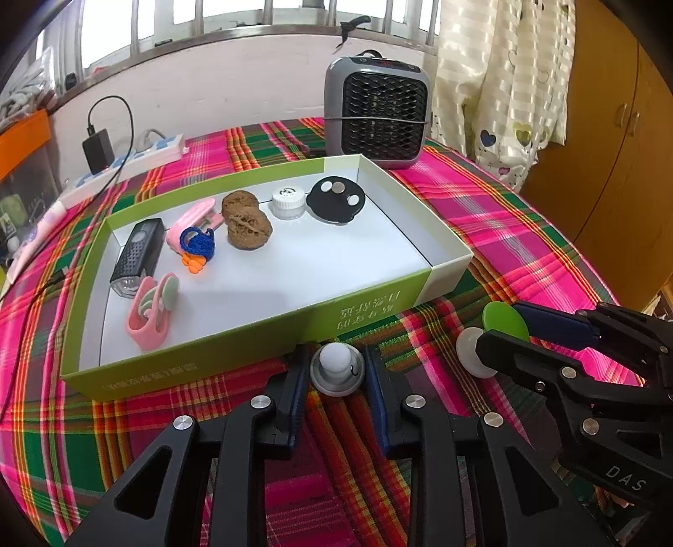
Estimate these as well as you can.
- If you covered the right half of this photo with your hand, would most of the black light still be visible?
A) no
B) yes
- B)
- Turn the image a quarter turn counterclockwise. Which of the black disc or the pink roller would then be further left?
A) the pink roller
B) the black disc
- B)
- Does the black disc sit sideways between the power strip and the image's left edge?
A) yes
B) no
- B)
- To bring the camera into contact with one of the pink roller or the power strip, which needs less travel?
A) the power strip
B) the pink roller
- B)
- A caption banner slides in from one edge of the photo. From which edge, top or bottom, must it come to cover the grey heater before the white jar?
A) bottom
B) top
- B)
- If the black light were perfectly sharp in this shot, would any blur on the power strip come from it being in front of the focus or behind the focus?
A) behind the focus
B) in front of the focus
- A)
